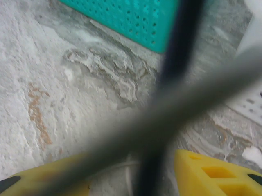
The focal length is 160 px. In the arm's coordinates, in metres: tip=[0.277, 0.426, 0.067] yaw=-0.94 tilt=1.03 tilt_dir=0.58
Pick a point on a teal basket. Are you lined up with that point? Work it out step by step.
Teal basket: pixel (135, 21)
Spot straight below the gripper: (129, 171)
Error right in the image ≈ 0.005 m
Error up in the image ≈ 0.142 m
Image right, in the arm's axes = (cos(yaw), sin(yaw)) = (cos(-0.94), sin(-0.94)) = (0.590, -0.808)
Image up, in the arm's axes = (-sin(yaw), cos(yaw)) = (0.808, 0.590)
Move = error right × image right + error up × image up = 0.005 × (0.590, -0.808) + 0.142 × (0.808, 0.590) = (0.118, 0.080) m
Goal = tip + move = (0.277, 0.426) + (0.118, 0.080) = (0.395, 0.506) m
Distance to move = √(0.118² + 0.080²) = 0.143 m
Lined up (within 0.02 m)? 0.143 ≥ 0.02, so no
